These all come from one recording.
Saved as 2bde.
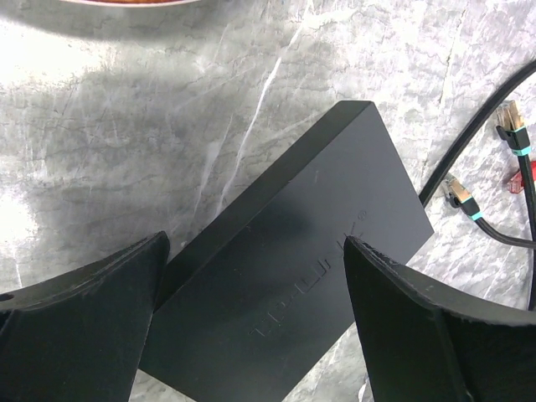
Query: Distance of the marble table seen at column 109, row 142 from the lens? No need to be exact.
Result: It's roughly 0.13 m from the lens.
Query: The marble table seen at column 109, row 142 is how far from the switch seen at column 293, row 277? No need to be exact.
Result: I get 0.10 m.
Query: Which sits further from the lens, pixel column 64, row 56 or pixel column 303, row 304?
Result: Looks like pixel column 303, row 304.
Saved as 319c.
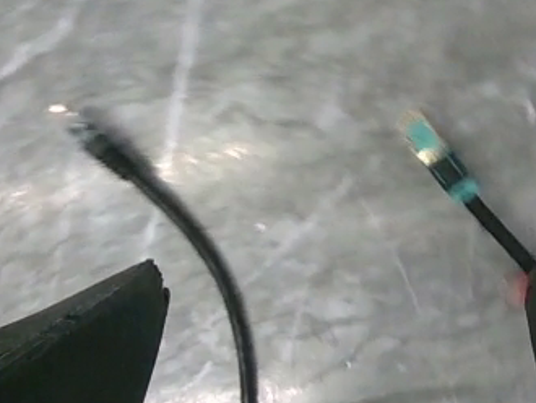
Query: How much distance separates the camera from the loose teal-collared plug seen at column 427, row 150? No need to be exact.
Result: It's 0.27 m away.
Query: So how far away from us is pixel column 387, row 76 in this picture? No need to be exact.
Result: Looks like 0.28 m.
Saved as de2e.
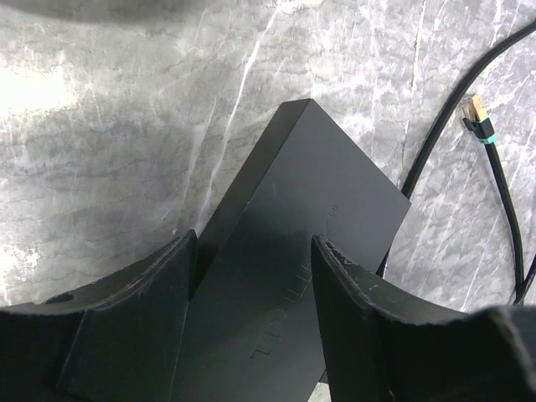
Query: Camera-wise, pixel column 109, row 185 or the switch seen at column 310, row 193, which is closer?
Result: Going with pixel column 109, row 185.
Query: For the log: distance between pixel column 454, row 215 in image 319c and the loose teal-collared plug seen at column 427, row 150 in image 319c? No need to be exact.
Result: About 0.03 m.
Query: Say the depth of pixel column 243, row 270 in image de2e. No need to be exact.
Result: 0.15 m, roughly.
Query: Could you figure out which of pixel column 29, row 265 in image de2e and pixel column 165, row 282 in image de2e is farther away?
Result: Pixel column 29, row 265 in image de2e lies farther out.
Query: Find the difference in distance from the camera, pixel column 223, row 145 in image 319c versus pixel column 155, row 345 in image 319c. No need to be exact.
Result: Looks like 0.14 m.
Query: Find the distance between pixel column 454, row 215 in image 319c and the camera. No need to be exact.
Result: It's roughly 0.27 m from the lens.
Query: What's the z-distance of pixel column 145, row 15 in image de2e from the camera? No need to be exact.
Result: It's roughly 0.13 m from the lens.
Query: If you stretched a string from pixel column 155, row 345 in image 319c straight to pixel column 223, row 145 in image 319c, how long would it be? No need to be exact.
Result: approx 0.15 m
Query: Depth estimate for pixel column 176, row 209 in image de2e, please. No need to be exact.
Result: 0.15 m from the camera.
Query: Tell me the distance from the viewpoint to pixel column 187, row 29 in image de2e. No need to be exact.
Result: Its depth is about 0.14 m.
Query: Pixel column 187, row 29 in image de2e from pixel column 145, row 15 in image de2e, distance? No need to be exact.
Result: Around 0.02 m.
